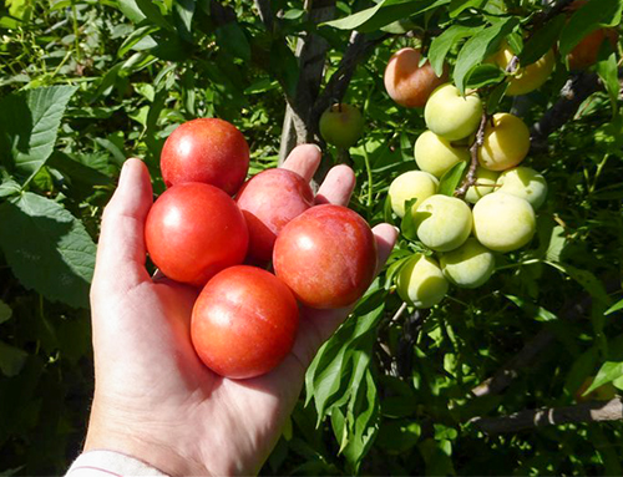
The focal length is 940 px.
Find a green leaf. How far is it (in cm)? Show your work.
Location: (480, 49)
Edge pixels: (454, 79), (510, 18)
Size in pixels = √((510 − 454)² + (79 − 18)²) = 83 px
Real size ≈ 4.2 cm
Depth = focal length × real size / size in pixels = 940 × 4.2 / 83 = 47.6 cm
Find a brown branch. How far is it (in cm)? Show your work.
Location: (474, 158)
Edge pixels: (461, 198), (485, 111)
Size in pixels = √((485 − 461)² + (198 − 111)²) = 90 px
Real size ≈ 5.4 cm
Depth = focal length × real size / size in pixels = 940 × 5.4 / 90 = 56.4 cm
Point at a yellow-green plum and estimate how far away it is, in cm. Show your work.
Location: (504, 222)
Edge pixels: (474, 213), (535, 229)
Size in pixels = √((535 − 474)² + (229 − 213)²) = 63 px
Real size ≈ 3.6 cm
Depth = focal length × real size / size in pixels = 940 × 3.6 / 63 = 53.7 cm
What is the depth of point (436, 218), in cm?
52.9
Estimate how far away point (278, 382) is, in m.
0.554
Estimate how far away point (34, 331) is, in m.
0.653
